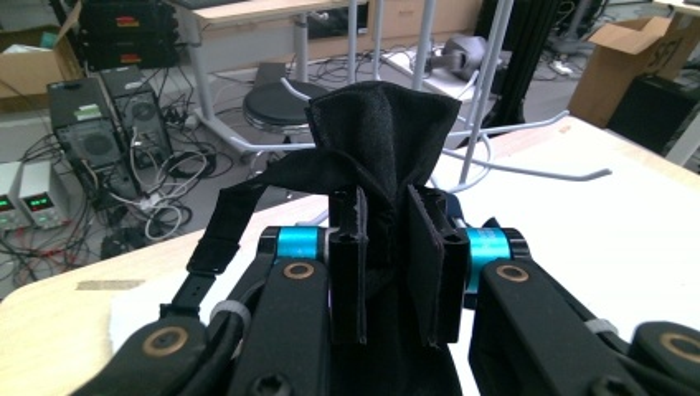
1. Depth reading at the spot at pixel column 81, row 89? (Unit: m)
1.31 m
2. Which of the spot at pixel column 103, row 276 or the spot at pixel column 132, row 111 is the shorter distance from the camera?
The spot at pixel column 103, row 276
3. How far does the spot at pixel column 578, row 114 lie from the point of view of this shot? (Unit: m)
2.15 m
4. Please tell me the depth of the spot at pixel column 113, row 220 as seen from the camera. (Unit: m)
1.26 m
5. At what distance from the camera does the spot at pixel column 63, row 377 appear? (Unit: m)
0.30 m
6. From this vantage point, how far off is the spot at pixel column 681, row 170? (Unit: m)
0.63 m
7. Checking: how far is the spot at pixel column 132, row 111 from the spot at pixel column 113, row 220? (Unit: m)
0.43 m
